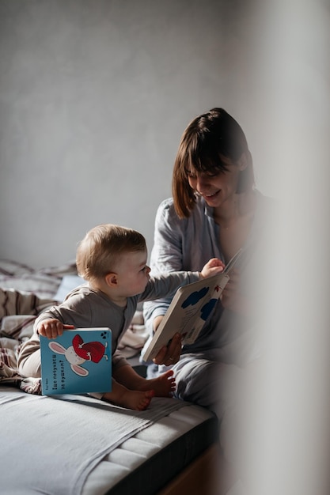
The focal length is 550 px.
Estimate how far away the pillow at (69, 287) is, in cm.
197.5
